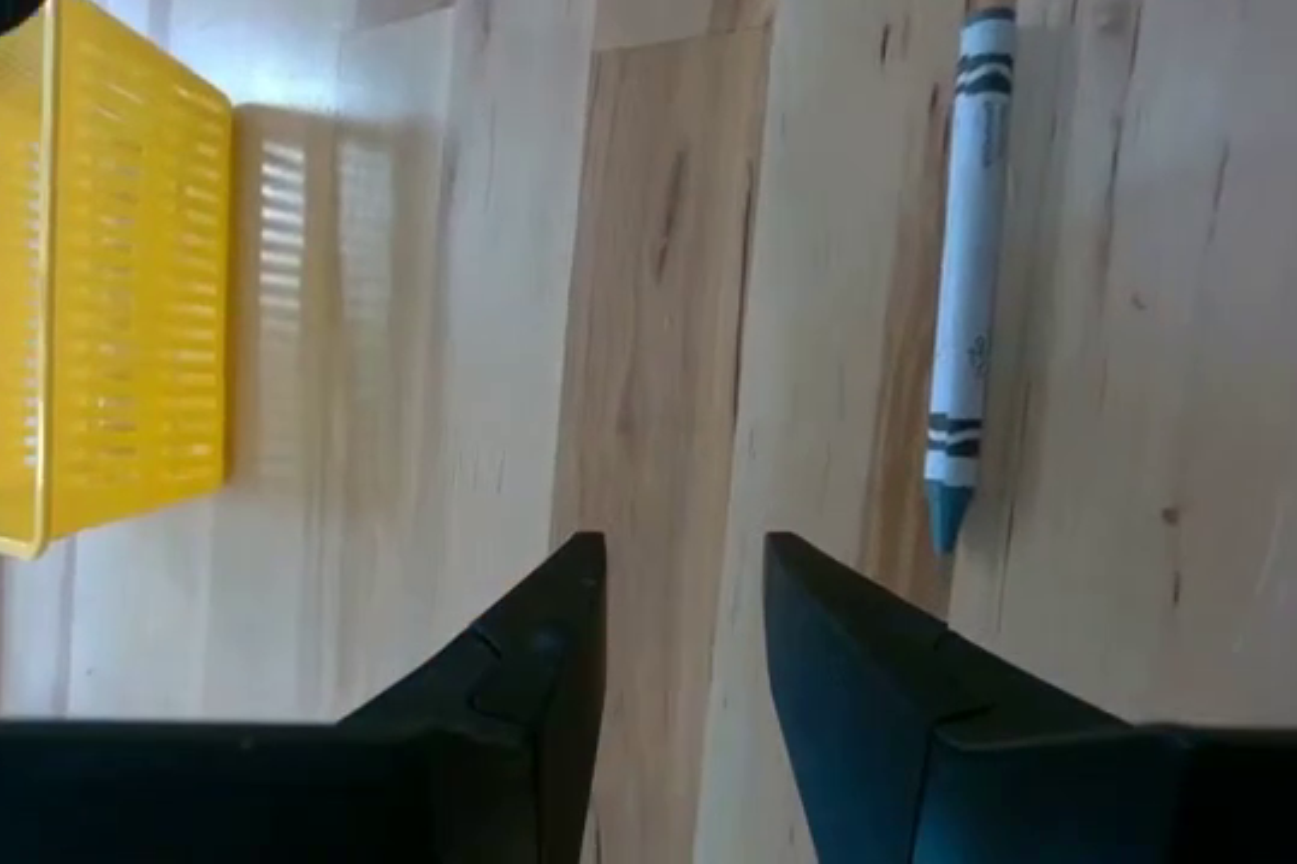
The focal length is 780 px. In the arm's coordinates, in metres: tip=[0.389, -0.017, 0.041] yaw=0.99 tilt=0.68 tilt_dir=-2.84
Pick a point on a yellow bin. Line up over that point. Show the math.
Yellow bin: at (56, 133)
Where the gripper would land: (809, 548)
Offset right in the image ≈ -0.168 m
Offset up in the image ≈ 0.101 m
Image right, in the arm's axes = (cos(yaw), sin(yaw)) = (cos(0.99), sin(0.99)) = (0.549, 0.836)
Image up, in the arm's axes = (-sin(yaw), cos(yaw)) = (-0.836, 0.549)
Move = offset right · image right + offset up · image up = -0.168 · (0.549, 0.836) + 0.101 · (-0.836, 0.549) = (-0.177, -0.085) m
New position = tip + move = (0.389, -0.017) + (-0.177, -0.085) = (0.212, -0.102) m
Length of the move = √((-0.177)² + (-0.085)²) = 0.196 m
Already lined up (within 0.02 m)? 0.196 ≥ 0.02, so no
